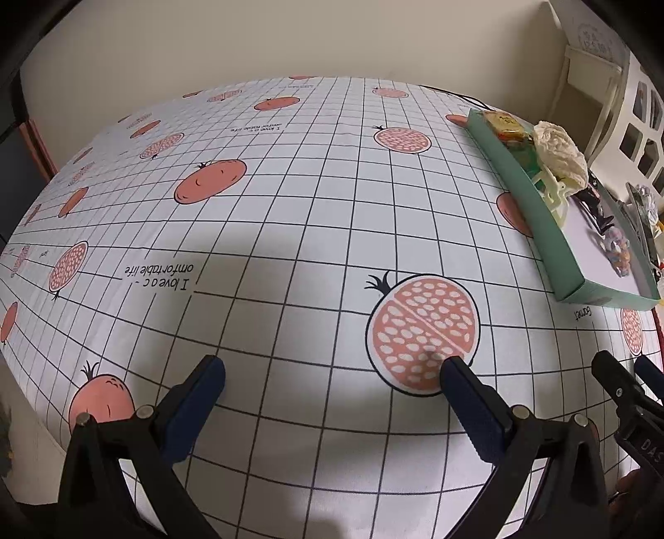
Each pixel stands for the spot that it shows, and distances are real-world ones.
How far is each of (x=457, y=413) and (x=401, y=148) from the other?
225 millimetres

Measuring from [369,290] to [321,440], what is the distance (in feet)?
0.26

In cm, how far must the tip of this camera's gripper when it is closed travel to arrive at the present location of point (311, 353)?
1.8

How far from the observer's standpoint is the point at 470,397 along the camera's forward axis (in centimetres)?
7.7

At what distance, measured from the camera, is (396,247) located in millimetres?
148

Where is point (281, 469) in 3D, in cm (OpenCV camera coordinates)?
(-2.1, 7.9, 8.6)

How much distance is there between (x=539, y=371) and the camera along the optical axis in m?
0.10

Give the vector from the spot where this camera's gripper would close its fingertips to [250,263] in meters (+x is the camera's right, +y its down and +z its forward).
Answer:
(-0.047, -0.047, 0.012)

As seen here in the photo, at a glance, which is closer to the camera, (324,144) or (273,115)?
(324,144)

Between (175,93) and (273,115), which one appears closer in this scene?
(273,115)

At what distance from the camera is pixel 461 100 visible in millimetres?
357

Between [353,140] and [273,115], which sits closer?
[353,140]

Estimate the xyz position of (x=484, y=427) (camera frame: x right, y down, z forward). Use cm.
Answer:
(5.2, 4.8, 6.5)

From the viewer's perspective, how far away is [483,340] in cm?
11.6

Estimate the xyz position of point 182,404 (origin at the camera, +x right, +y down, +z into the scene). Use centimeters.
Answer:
(-5.0, 4.0, 6.8)

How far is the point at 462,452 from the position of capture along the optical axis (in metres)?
0.09

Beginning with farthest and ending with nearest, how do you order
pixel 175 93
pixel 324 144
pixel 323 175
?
pixel 175 93, pixel 324 144, pixel 323 175

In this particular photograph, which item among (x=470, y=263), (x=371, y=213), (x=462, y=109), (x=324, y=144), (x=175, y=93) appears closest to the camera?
(x=470, y=263)

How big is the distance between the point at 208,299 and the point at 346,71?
1.933 feet

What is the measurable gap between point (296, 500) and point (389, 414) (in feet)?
0.19

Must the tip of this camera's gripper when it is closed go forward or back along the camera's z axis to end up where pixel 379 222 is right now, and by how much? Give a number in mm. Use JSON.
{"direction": "forward", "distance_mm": 29}

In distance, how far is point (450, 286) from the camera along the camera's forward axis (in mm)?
134

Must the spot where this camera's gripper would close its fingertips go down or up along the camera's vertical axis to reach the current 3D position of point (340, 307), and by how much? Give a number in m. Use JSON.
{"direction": "up", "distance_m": 0.023}

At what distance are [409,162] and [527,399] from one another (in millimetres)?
202

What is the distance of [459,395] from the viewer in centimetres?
8.6

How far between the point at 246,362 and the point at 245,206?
110 millimetres

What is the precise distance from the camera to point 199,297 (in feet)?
0.43
